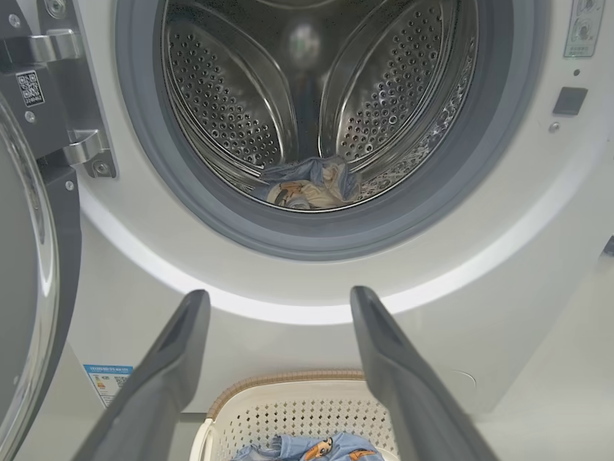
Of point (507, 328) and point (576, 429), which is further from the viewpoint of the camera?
point (576, 429)

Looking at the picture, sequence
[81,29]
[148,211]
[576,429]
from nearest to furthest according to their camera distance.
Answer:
[81,29]
[148,211]
[576,429]

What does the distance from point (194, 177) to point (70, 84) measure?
10.5 cm

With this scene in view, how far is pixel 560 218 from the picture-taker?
1.015ft

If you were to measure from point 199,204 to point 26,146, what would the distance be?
5.23 inches

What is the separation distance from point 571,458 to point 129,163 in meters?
0.771

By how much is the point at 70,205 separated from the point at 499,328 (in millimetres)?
397

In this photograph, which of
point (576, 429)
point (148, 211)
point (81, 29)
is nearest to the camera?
point (81, 29)

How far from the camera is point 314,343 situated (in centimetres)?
36.4

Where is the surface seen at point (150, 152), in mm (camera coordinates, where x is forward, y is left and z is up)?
(266, 119, 60)

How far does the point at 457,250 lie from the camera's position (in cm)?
34.1

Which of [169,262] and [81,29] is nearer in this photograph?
[81,29]

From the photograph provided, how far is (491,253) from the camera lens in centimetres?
33.4

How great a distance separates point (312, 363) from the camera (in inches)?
15.15

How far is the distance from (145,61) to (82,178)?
0.350ft

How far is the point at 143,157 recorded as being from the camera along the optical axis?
270mm

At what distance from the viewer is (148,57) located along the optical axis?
233 millimetres

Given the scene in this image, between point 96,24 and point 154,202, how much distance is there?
0.435 ft

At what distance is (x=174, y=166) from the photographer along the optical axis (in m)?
0.274

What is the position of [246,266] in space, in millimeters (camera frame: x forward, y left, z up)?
(336, 57, -33)

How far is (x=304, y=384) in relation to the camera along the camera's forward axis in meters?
0.390

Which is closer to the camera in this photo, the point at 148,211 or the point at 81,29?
the point at 81,29

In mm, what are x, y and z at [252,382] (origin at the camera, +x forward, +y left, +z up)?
(389, 59, -165)
